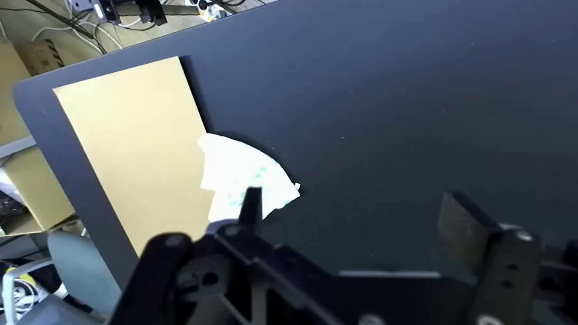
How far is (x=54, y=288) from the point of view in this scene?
2414mm

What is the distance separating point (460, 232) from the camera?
14.1cm

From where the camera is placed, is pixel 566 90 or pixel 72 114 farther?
pixel 72 114

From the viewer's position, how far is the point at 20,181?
5.165 ft

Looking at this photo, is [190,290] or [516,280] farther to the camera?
[190,290]

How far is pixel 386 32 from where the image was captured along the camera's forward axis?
0.435 meters

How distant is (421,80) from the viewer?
1.466 ft

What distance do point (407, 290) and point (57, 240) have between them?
207.8cm

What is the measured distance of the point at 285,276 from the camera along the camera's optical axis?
86 mm

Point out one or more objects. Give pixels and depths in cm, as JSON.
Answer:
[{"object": "white cloth", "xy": [239, 171], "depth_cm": 58.0}, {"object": "tan sheet", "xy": [131, 135], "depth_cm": 64.1}]

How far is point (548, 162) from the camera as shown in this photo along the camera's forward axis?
0.444 metres

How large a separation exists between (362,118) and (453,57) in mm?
141

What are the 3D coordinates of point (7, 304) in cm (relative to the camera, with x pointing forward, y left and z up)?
(192.1, 164.0, -81.4)

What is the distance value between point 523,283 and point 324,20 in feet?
1.409

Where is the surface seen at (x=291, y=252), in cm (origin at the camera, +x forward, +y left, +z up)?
(9.6, 0.0, -2.6)

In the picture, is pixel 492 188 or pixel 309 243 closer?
pixel 492 188

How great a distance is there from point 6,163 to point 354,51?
1.754 metres

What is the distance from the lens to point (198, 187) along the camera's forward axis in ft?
2.124
